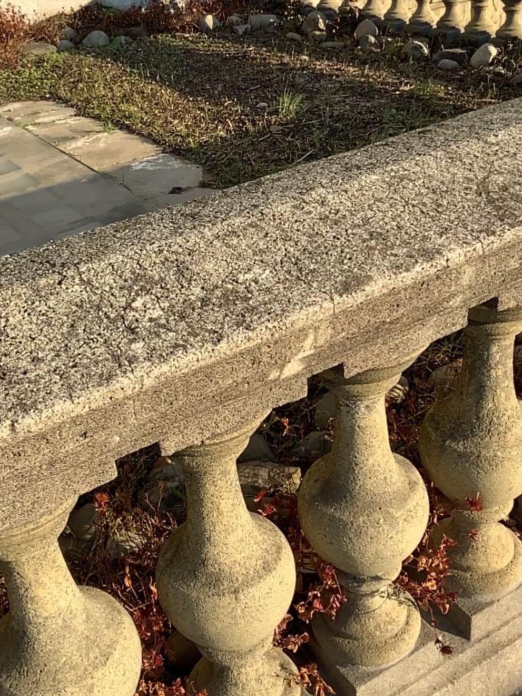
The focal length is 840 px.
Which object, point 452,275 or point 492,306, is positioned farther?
point 492,306

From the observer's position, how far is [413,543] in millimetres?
1333

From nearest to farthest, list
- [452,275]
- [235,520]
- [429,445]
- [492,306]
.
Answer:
[452,275]
[235,520]
[492,306]
[429,445]

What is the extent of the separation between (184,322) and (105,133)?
146 inches

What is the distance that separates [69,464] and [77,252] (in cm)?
25

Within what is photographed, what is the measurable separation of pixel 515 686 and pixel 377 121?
2.91 metres

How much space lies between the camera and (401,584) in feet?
4.56

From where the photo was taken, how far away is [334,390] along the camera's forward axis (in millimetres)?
1178

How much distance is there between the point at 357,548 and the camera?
126cm

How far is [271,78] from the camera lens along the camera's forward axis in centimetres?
471

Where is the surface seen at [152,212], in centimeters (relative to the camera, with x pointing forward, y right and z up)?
(103, -13, 16)

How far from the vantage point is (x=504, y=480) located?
1.36 metres

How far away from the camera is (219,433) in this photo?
39.3 inches

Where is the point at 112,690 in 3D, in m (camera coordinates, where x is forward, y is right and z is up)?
(1.05, -0.19, -0.44)

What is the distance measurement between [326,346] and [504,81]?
4.12 meters

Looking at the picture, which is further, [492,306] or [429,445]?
[429,445]

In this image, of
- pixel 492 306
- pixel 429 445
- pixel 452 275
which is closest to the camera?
pixel 452 275

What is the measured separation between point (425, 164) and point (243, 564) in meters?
0.58

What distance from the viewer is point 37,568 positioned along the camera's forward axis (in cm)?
99

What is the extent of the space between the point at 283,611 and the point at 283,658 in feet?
0.57

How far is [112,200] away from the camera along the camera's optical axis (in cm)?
346

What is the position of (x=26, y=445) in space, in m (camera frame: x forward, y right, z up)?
(0.74, -0.21, -0.09)
